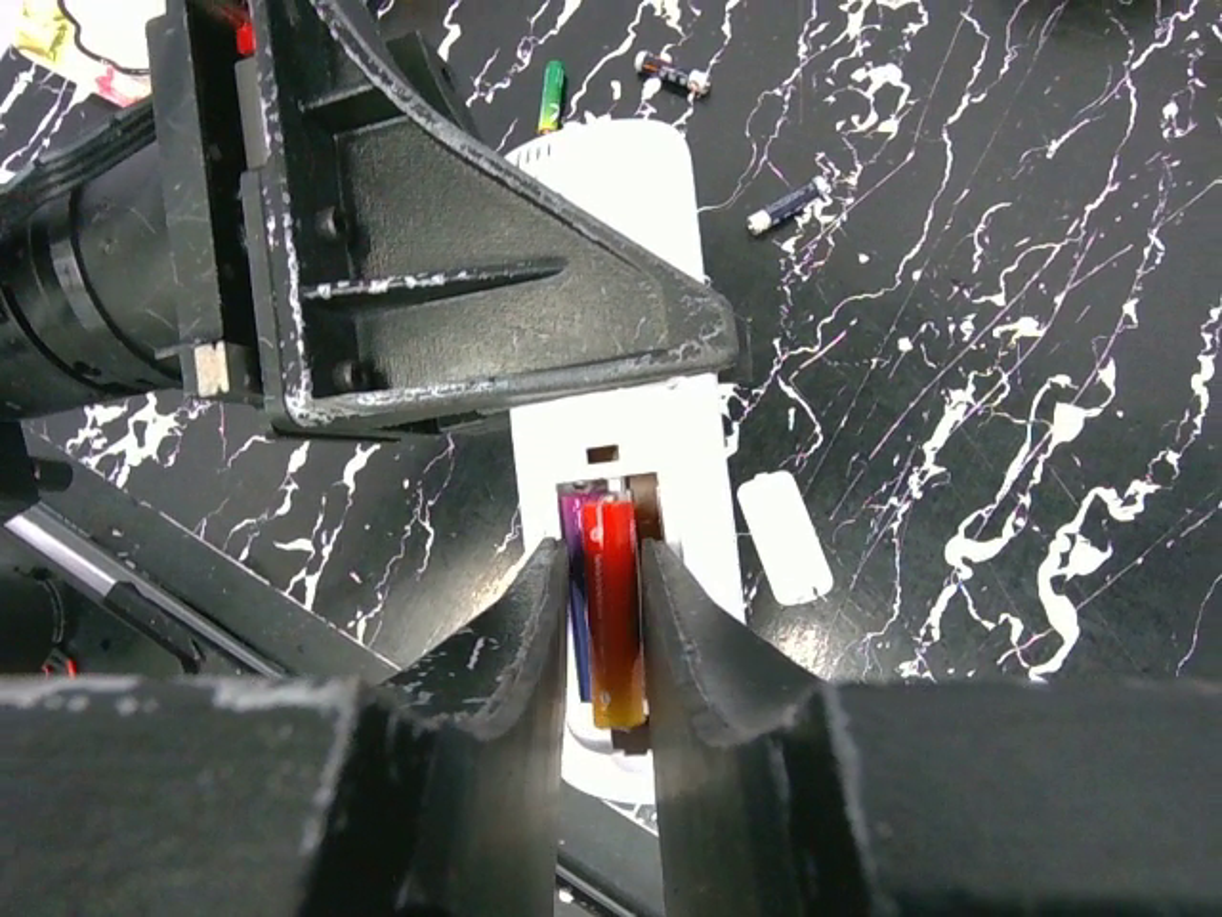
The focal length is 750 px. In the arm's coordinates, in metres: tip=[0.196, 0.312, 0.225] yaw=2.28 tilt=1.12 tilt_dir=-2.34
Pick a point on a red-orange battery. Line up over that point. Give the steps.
Red-orange battery: pixel (608, 526)
Spot straight below the gripper: (609, 564)
Gap right in the picture ~ 0.002 m
Gap up in the picture ~ 0.005 m
Picture right, in the arm's axes = (cos(yaw), sin(yaw)) = (cos(2.28), sin(2.28)) = (-0.651, 0.759)
Picture up, in the arm's axes = (-sin(yaw), cos(yaw)) = (-0.759, -0.651)
Move = gap right * picture right + gap up * picture up = 0.002 * (-0.651, 0.759) + 0.005 * (-0.759, -0.651) = (-0.005, -0.002) m
Target = tip + move = (0.196, 0.312) + (-0.005, -0.002) = (0.191, 0.310) m
Length of the move = sqrt((-0.005)**2 + (-0.002)**2) = 0.005 m
Lined up before the move (within 0.02 m)? 0.005 < 0.02, so yes
